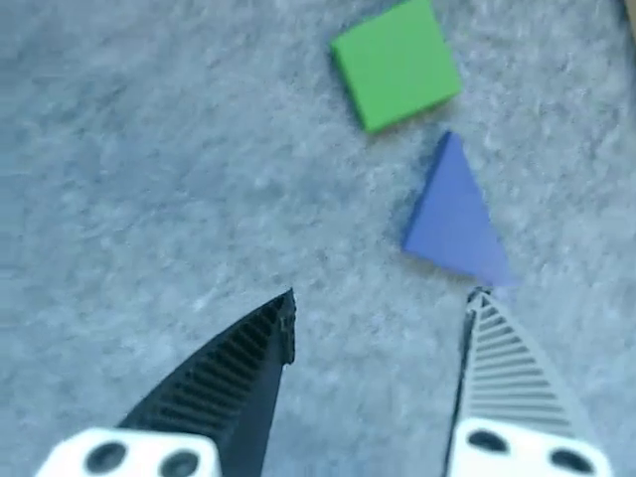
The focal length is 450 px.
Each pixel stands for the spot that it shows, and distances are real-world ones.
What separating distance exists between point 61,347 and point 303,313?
108 mm

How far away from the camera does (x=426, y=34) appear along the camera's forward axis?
15.1cm

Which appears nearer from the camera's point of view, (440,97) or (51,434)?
(440,97)

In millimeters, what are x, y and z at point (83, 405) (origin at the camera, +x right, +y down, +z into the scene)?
(-105, 75, 202)

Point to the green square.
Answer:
[395, 63]

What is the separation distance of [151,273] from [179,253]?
1.5 cm

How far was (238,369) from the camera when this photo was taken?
0.098 m

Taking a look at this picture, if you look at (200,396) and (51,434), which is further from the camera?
(51,434)

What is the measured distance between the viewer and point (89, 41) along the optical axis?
0.170 meters

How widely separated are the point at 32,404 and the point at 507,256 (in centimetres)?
21.6

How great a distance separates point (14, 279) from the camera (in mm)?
192

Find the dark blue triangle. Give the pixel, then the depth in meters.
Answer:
(453, 213), 0.163 meters

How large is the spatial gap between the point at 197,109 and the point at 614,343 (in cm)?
18.7

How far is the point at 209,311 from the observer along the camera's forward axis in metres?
0.188

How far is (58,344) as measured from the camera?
197mm

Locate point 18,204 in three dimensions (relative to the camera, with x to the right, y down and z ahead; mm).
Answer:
(-124, -14, 185)

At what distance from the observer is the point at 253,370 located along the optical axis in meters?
0.100

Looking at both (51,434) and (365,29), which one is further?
(51,434)

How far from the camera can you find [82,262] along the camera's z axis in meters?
0.188
